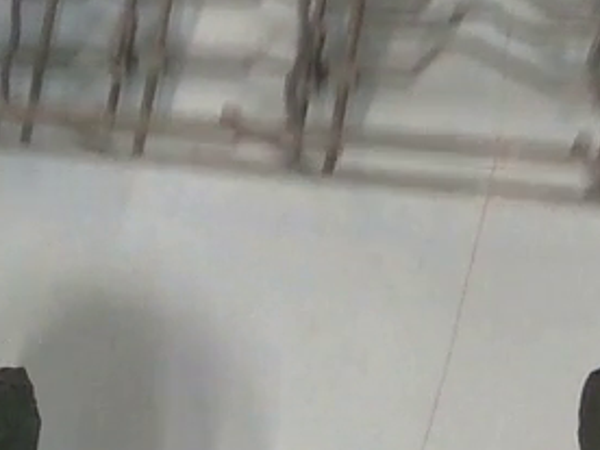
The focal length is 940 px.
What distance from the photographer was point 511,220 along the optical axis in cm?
33.9

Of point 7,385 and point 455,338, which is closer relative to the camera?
point 7,385

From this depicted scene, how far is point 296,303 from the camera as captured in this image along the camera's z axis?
0.363 meters

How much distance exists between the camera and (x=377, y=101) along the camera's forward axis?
36.2cm

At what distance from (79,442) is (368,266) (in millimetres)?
143

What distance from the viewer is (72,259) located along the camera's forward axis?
1.314 feet

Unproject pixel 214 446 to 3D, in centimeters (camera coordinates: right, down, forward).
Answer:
(-3.4, 8.8, 36.6)

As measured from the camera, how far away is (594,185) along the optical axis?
32.9 centimetres

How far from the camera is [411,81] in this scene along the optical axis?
14.12 inches

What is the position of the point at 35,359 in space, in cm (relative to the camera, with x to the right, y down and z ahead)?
(-11.3, 5.8, 40.0)

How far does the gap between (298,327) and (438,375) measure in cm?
5.7

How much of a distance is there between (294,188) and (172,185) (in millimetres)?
54

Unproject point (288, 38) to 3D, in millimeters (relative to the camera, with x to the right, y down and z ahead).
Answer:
(-5, -74, 380)

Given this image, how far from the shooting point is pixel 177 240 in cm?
38.5

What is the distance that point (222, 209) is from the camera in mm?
380

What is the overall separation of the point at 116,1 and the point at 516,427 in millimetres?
244

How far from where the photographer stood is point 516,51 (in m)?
0.346

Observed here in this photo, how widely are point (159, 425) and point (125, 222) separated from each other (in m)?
0.085

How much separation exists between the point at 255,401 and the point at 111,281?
82mm
